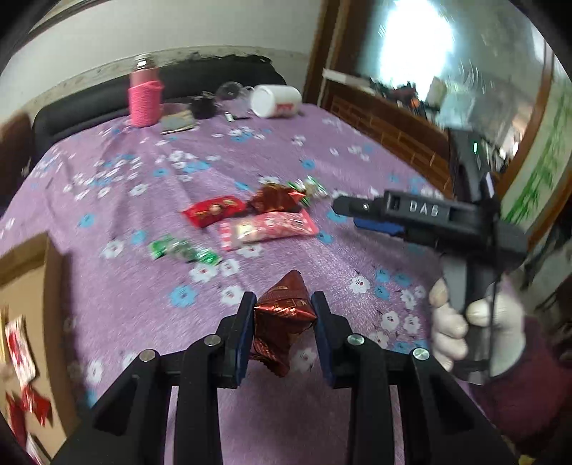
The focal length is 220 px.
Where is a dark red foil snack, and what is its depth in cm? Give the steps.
Location: (286, 311)
Edges: (254, 305), (303, 332)
Apparent span = sqrt((303 - 254)**2 + (332 - 305)**2) = 56 px
Actual span ~ 2.9 cm
Distance = focal length * actual span / apparent span = 220 * 2.9 / 56 = 11.4 cm
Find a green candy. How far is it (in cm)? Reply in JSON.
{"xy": [182, 250], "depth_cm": 18.8}
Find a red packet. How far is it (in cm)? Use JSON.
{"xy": [215, 211], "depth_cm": 21.9}
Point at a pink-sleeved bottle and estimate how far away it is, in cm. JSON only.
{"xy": [145, 97], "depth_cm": 34.1}
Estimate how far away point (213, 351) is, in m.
0.070
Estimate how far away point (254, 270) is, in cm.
19.7
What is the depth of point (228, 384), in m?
0.063
